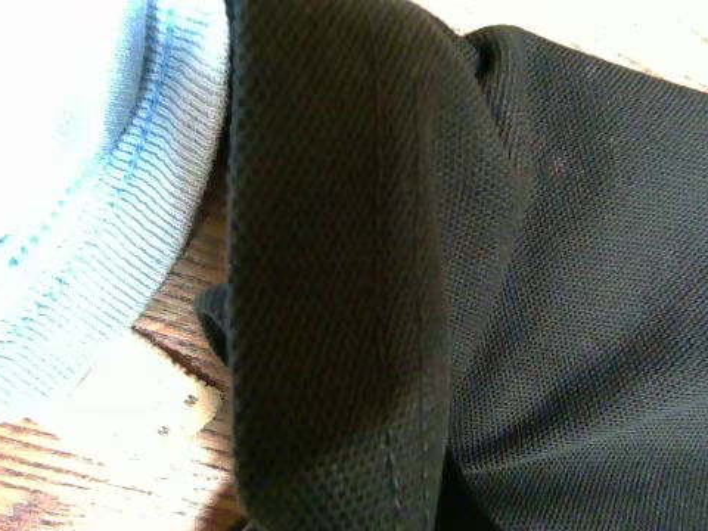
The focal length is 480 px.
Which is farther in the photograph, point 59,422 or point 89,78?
point 59,422

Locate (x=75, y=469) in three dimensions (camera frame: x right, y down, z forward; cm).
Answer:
(-5.5, 4.0, 9.7)

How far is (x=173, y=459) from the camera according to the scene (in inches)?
3.84

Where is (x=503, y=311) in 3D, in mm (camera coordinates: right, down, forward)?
(30, 9, 95)

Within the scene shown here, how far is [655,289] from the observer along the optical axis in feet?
0.321

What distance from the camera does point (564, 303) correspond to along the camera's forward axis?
0.095 m

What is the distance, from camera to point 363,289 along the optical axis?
0.067 m

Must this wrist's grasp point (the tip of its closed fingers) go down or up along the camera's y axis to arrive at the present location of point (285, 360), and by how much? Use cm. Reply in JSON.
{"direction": "up", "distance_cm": 2.1}

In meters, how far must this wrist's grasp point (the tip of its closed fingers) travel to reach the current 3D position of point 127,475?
0.051

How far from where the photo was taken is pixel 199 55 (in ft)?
0.243

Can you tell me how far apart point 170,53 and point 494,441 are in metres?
0.095

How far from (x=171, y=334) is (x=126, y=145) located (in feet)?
0.113

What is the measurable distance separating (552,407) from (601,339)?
0.059ft

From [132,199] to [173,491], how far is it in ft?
0.199

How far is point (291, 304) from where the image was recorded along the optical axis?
66 mm

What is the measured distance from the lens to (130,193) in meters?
0.079

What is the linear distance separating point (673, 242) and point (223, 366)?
0.095 metres

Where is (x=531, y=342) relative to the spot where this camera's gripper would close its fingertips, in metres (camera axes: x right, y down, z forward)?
(0.032, -0.018, 0.002)

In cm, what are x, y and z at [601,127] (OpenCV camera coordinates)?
(4.7, -2.6, 8.7)

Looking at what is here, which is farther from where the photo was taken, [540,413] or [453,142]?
[540,413]

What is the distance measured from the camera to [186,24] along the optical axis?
0.073 meters

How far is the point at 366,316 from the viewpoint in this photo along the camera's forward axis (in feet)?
0.219

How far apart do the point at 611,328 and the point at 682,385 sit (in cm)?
2.1

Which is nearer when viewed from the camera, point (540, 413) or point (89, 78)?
point (89, 78)

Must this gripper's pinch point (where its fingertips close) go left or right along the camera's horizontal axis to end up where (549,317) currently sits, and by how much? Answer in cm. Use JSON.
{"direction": "right", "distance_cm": 3.5}
